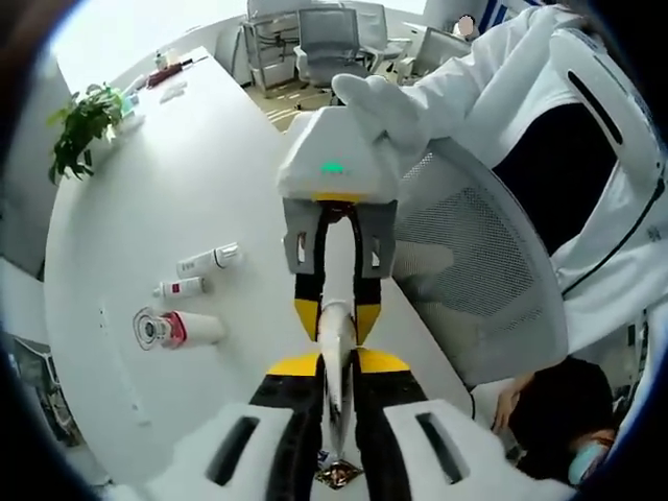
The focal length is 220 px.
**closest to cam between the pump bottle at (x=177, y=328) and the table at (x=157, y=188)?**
the pump bottle

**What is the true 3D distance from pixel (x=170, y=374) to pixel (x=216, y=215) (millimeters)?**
around 306 millimeters

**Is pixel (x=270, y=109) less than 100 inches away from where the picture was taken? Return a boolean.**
true

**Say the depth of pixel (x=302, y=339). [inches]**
around 12 inches

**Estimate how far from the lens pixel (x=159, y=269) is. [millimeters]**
around 313 millimeters

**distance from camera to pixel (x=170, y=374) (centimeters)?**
around 25 centimeters

